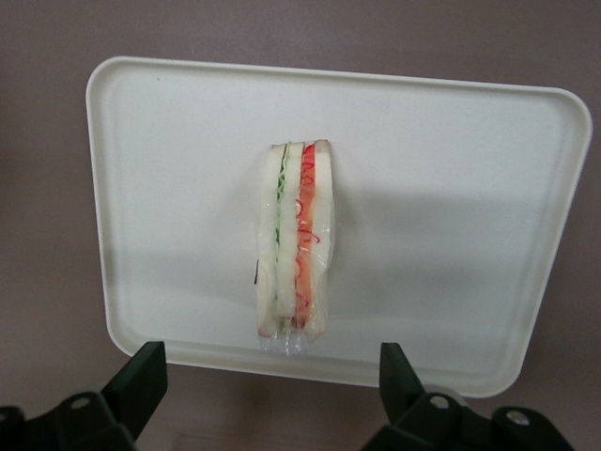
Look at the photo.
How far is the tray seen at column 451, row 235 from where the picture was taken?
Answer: It's about 295 mm away.
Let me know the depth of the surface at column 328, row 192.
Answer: Depth: 253 mm.
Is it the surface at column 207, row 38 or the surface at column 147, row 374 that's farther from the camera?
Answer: The surface at column 207, row 38 is the farther one.
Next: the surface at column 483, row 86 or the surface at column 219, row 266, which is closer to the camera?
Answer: The surface at column 483, row 86 is closer.
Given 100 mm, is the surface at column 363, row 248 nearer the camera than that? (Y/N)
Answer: N.
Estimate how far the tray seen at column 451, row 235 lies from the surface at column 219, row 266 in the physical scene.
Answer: Roughly 198 mm.
